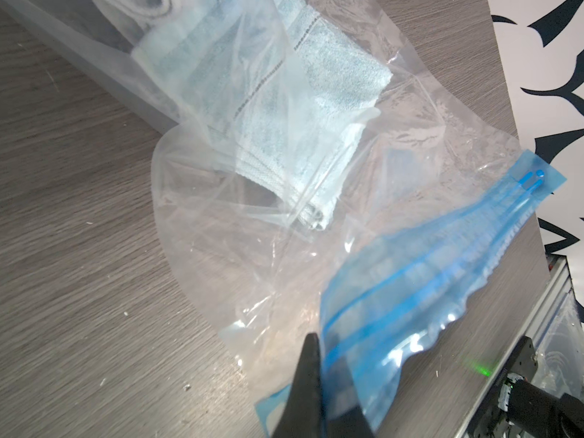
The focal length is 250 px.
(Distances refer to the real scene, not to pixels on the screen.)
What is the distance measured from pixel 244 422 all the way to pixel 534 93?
64.6cm

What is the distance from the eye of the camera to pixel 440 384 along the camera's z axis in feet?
1.05

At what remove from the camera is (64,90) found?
173 millimetres

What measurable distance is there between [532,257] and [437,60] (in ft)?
1.30

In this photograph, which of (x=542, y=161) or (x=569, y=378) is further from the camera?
(x=569, y=378)

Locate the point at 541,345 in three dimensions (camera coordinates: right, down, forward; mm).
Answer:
(481, 229, 430)

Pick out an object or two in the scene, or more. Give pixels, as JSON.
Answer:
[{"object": "vacuum bag", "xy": [226, 234]}, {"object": "pale blue cloth", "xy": [302, 95]}]

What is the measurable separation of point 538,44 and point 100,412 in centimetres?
71.2

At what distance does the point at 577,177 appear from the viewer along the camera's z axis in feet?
1.33

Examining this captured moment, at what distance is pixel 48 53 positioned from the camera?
0.556ft

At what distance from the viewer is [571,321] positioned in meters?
0.48

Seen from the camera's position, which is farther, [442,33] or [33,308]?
[442,33]

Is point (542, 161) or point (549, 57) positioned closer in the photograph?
point (549, 57)

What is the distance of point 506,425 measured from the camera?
35.9 cm

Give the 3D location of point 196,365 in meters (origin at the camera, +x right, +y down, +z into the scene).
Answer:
(-0.074, 0.108, 0.206)

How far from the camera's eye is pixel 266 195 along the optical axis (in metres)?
0.21

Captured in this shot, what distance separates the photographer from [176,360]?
20.1cm

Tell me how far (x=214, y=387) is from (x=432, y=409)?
29.2 centimetres
